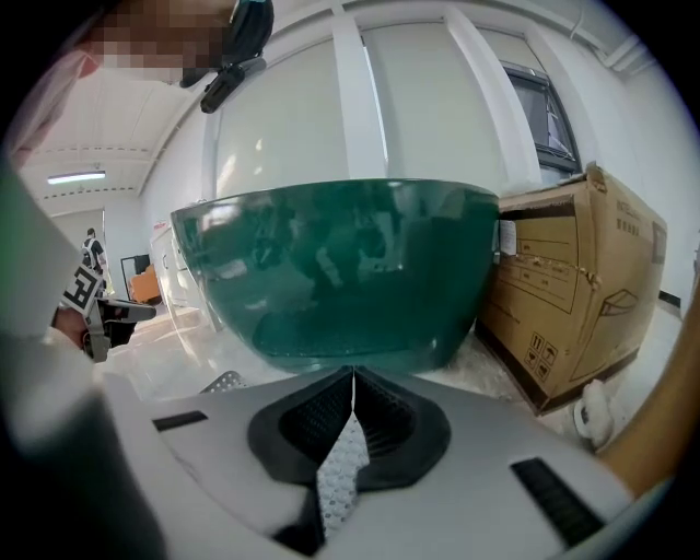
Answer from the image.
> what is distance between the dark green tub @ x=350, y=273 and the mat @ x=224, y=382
Approximately 0.579 metres
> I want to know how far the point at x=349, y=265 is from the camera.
Approximately 0.336 metres
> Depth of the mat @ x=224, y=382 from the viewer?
Approximately 0.441 metres
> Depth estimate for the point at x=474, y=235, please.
Approximately 0.302 metres
